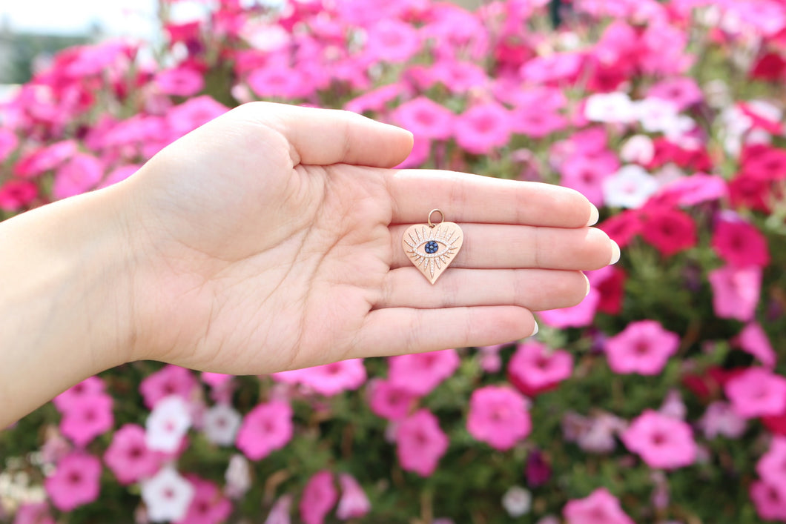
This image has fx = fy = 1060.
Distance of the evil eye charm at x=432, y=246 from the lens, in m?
0.367 meters
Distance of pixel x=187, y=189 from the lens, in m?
0.342 meters
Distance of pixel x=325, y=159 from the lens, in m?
0.359 meters
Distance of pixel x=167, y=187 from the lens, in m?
0.343 meters
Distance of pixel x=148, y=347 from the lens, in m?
0.349 meters
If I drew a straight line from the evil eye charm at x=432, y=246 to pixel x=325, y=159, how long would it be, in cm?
4.7 centimeters
